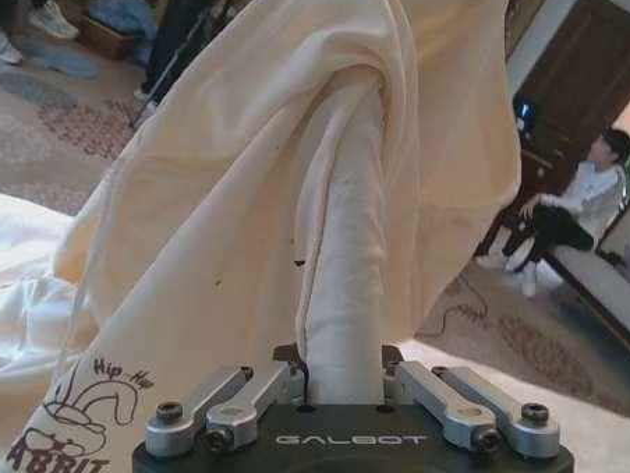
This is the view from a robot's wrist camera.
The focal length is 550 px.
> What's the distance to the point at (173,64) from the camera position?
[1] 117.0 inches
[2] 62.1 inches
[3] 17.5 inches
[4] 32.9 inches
[1]
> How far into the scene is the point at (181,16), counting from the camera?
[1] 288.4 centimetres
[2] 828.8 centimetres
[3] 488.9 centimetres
[1]
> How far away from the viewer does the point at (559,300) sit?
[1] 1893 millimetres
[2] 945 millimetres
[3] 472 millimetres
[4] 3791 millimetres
[4]
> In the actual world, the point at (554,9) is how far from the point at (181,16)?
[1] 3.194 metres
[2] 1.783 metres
[1]
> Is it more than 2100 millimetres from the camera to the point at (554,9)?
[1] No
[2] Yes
[2]
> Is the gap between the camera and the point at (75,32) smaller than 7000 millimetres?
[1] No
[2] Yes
[2]
